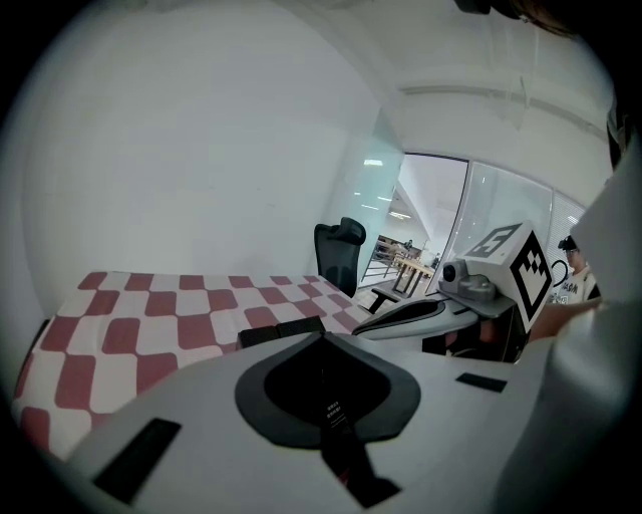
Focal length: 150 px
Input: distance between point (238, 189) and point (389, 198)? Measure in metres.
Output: 1.87m
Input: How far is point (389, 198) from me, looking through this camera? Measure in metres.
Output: 1.91m
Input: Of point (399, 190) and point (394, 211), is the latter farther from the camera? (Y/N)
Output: Y
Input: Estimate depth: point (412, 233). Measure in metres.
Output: 3.24m
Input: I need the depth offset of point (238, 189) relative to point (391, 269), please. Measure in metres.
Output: -2.80m
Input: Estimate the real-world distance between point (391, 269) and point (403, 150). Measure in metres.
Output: 2.68m
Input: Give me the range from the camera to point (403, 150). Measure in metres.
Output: 1.70m
